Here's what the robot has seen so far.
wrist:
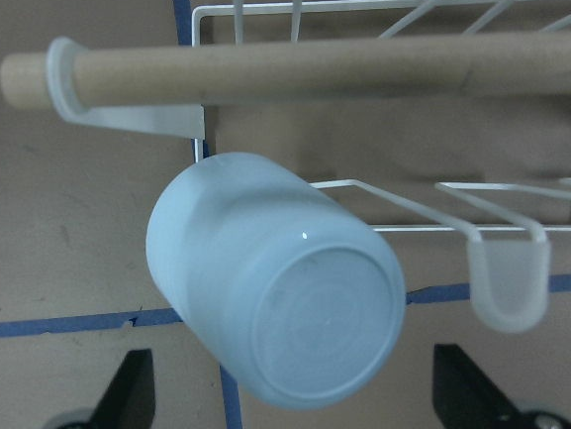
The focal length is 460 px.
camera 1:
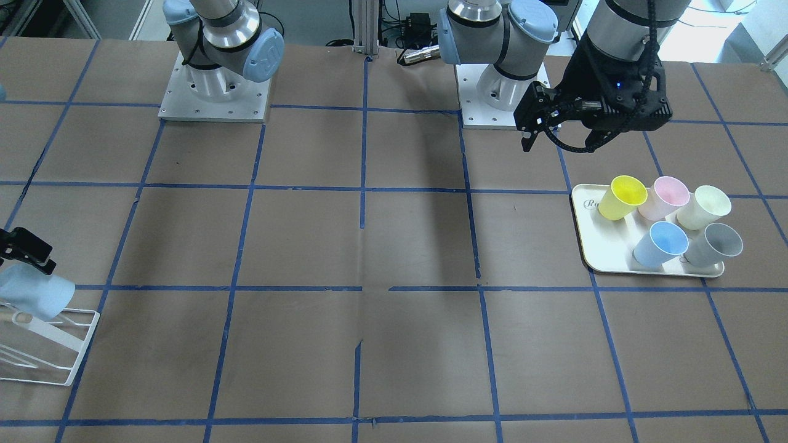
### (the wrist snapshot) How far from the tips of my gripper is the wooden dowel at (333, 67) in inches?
The wooden dowel at (333, 67) sits 4 inches from the gripper's fingertips.

